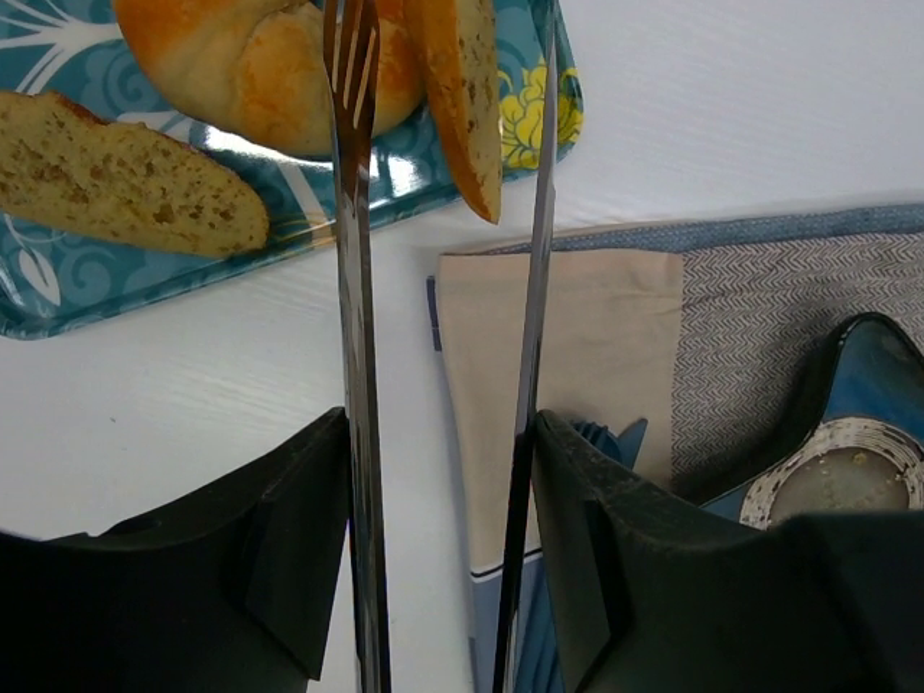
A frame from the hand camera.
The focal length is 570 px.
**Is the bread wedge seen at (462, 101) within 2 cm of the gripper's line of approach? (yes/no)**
No

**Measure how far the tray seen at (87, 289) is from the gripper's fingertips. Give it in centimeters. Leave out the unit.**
18.7

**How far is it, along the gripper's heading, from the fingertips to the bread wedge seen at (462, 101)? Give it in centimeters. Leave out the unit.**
9.8

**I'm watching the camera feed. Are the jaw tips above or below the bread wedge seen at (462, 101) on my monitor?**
Below

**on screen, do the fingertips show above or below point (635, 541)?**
Above

